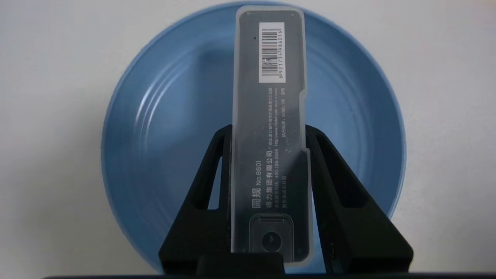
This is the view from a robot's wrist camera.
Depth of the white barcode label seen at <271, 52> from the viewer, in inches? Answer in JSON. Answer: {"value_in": 4.6}
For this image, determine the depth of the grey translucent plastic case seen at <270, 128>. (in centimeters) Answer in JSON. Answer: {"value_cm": 11.1}
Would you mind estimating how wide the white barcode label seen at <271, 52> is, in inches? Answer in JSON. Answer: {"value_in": 0.5}
